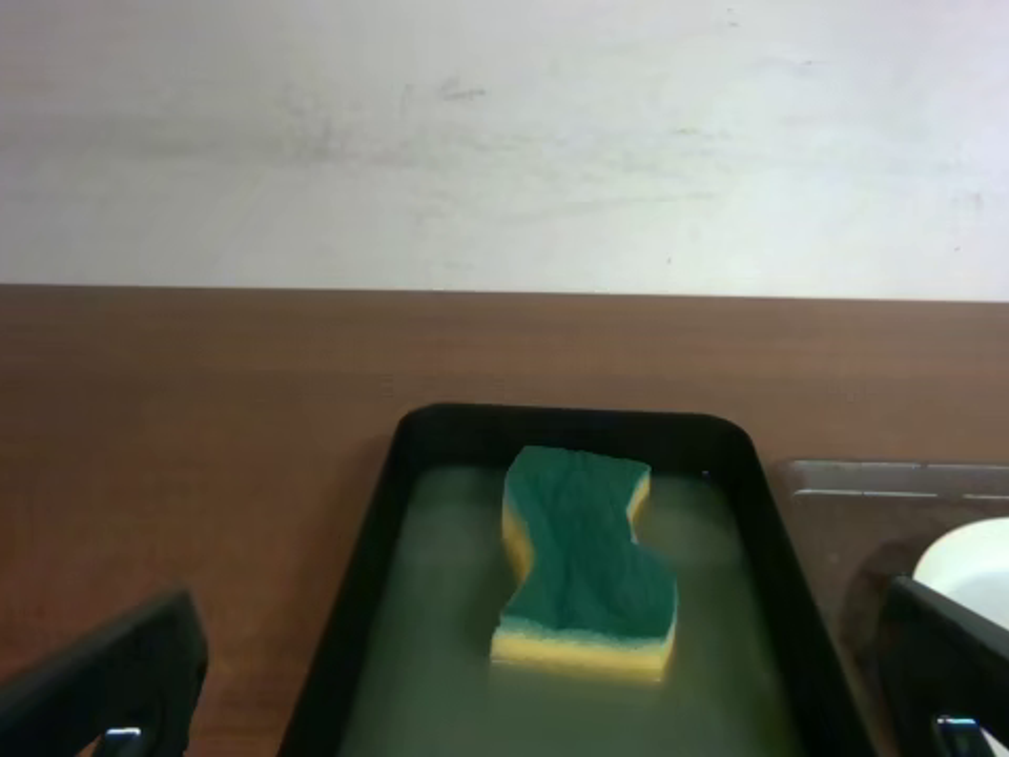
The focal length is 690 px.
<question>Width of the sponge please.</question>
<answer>7.4 cm</answer>
